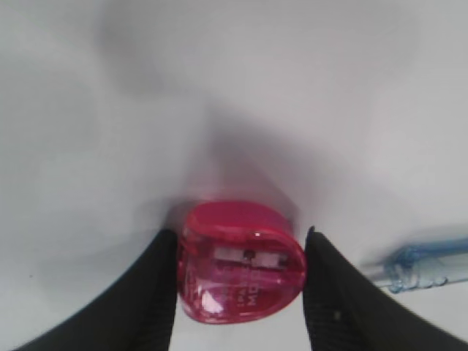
(1) Ignore everything else; how wide is the red pencil sharpener, in m? Roughly is fine.
Solution: 0.04
(2) Range to the red pencil sharpener, in m? Roughly is fine.
Solution: 0.10
